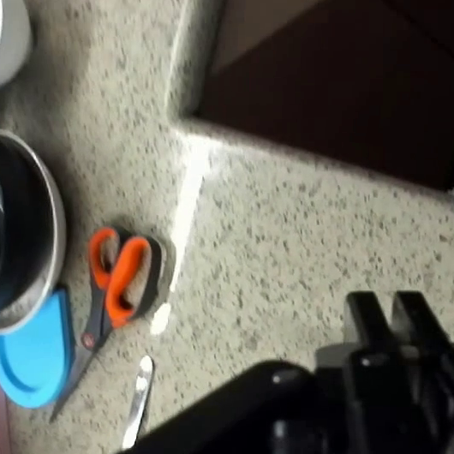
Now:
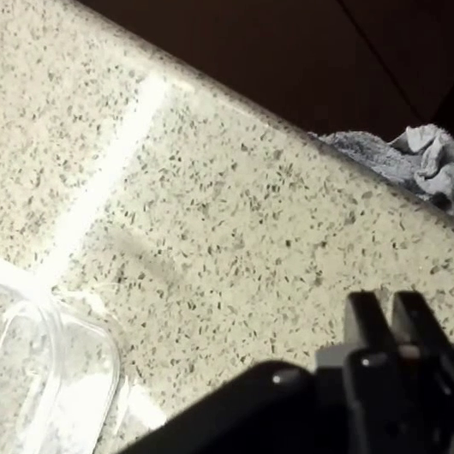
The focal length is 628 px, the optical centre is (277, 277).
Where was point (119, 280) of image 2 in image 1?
hidden
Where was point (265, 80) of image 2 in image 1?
[348, 105]
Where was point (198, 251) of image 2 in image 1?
hidden
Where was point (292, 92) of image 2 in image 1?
[370, 104]
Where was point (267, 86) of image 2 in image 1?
[350, 110]
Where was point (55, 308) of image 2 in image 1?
hidden
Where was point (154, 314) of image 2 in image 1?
hidden
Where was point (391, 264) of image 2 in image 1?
out of view
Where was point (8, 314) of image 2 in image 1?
hidden
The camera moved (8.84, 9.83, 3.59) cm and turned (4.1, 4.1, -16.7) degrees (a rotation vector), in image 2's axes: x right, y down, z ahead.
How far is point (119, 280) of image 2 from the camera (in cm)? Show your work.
In image 1: hidden, so can't triangulate
Depth: about 36.3 cm
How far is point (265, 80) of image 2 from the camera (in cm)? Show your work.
In image 1: (348, 105)
Lens distortion: small
With the camera's turn undone = (348, 105) rotated by (-4.1, -4.1, 16.7) degrees = (341, 173)
Disparity in y = 173 - 80 = 93 px
Pixels from centre = 173 - 277 = -104 px
Depth = (focal length * move down - pixels from centre * move ahead) / disparity = (628 * 9.83 - (-104) * 3.59) / 93 = (6173.24 - (-373.36)) / 93 = 6546.6 / 93 = 70.4 cm
